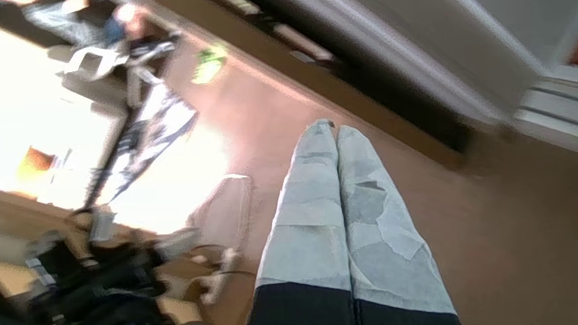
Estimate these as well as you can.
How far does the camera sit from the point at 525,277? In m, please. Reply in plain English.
The estimated depth of the point at 525,277 from the camera is 0.813 m.
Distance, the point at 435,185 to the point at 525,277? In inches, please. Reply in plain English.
A string stretched from the point at 435,185 to the point at 525,277 would measure 11.9 in.
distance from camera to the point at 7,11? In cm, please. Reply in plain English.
Measured from the camera, the point at 7,11 is 364.6 cm away.
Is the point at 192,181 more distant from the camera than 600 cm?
no
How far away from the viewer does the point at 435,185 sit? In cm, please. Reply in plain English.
The estimated depth of the point at 435,185 from the camera is 105.3 cm.
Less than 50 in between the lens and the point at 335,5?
yes
